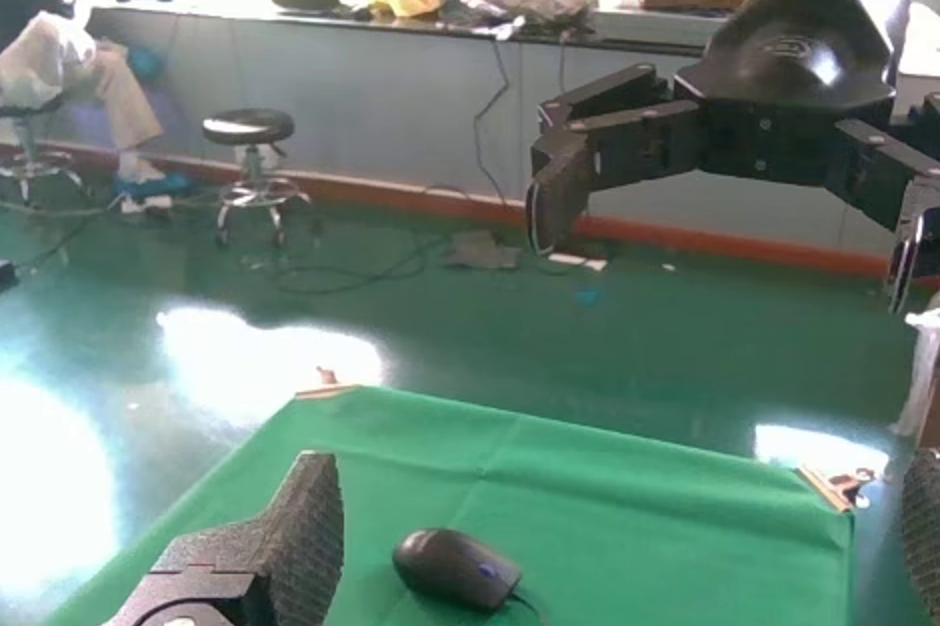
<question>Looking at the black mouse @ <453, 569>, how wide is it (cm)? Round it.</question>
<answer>5 cm</answer>
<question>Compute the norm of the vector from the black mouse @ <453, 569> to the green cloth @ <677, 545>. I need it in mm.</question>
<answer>193 mm</answer>
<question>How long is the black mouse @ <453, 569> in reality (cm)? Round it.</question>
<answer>9 cm</answer>
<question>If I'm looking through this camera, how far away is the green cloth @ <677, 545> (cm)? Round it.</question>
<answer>73 cm</answer>
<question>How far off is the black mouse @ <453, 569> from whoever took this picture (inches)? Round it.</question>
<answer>26 in</answer>
